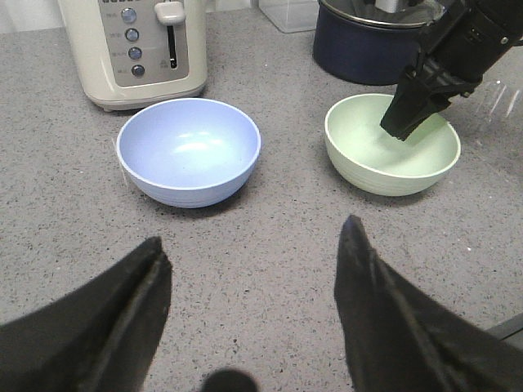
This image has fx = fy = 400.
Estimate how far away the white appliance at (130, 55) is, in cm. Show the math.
True size: about 14.4 cm
Opposite edges: (73, 55), (206, 55)
Size in the image = 206 - 73 = 133 px
Depth = focal length * true size / size in the image = 400 * 14.4 / 133 = 43.3 cm
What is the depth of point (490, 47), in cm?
34.1
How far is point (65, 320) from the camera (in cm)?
6.8
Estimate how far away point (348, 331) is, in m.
0.108
